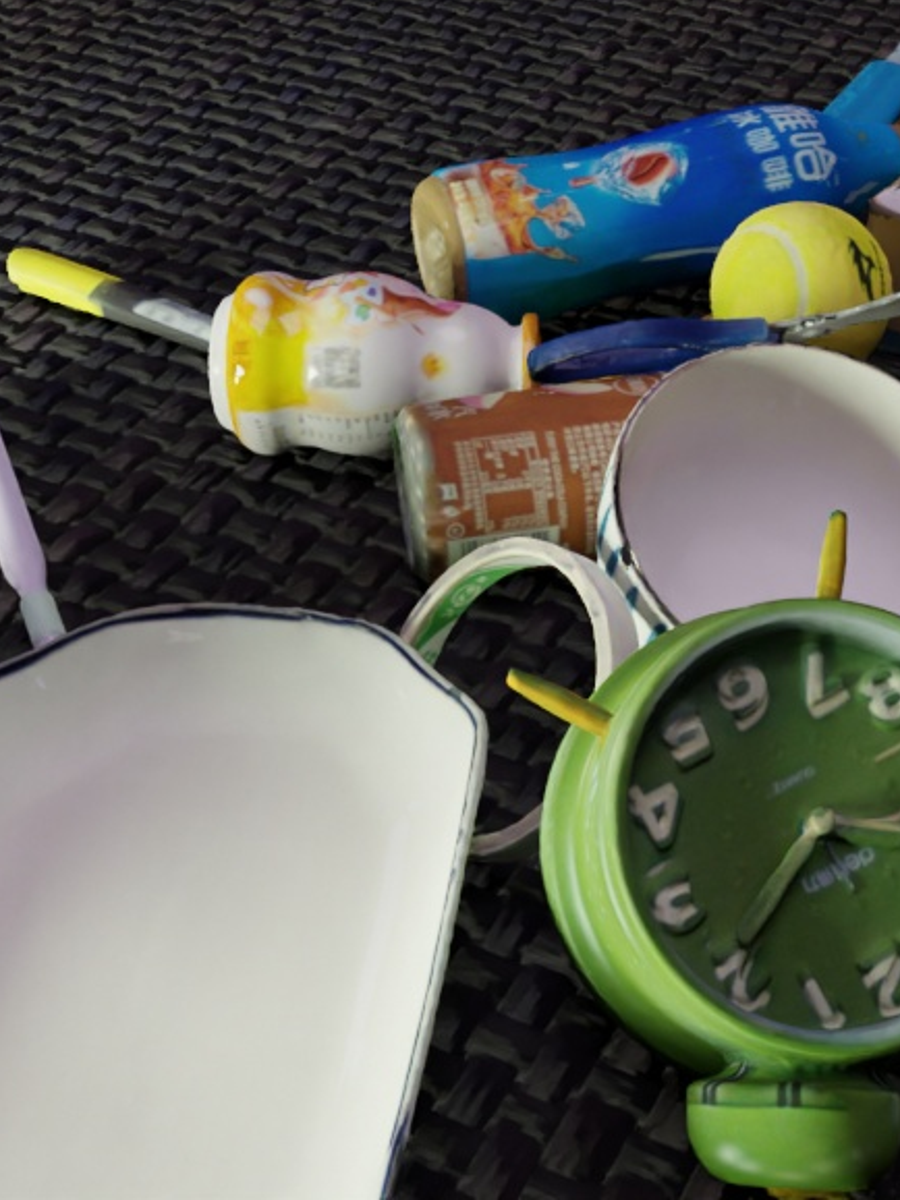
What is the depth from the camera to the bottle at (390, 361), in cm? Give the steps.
Edges: (206, 361), (528, 367)
Physical span across the view: about 10.9 cm
Span in the image = sqrt((528 - 206)^2 + (367 - 361)^2) = 322 px
Focal length: about 1900 px
Distance = focal length * physical span / span in the image = 1900 * 10.9 / 322 = 64.3 cm
